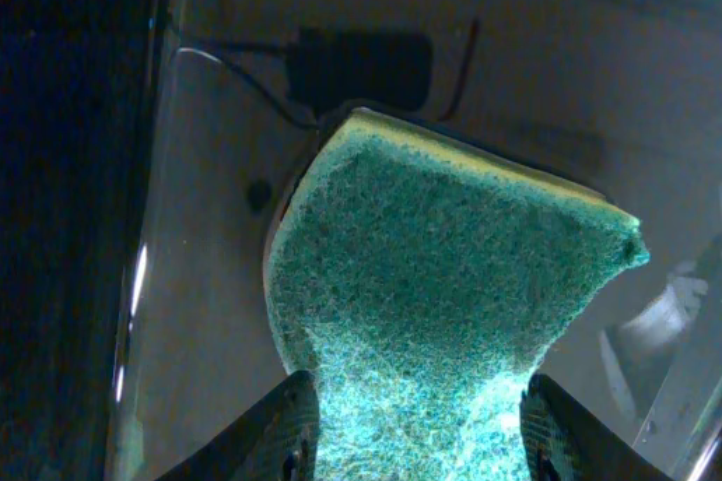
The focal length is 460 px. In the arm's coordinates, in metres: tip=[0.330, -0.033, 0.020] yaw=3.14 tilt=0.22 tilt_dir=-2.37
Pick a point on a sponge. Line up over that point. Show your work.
Sponge: pixel (445, 292)
Spot straight below the gripper: (415, 396)
Gap right in the image ≈ 0.006 m
Gap up in the image ≈ 0.024 m
Image right, in the arm's axes = (cos(yaw), sin(yaw)) = (cos(3.14), sin(3.14)) = (-1.000, 0.002)
Image up, in the arm's axes = (-sin(yaw), cos(yaw)) = (-0.002, -1.000)
Move = gap right × image right + gap up × image up = 0.006 × (-1.000, 0.002) + 0.024 × (-0.002, -1.000) = (-0.006, -0.024) m
Target = tip + move = (0.330, -0.033) + (-0.006, -0.024) = (0.324, -0.057) m
Distance to move = √((-0.006)² + (-0.024)²) = 0.025 m
Lined up already (within 0.02 m)? 0.025 ≥ 0.02, so no
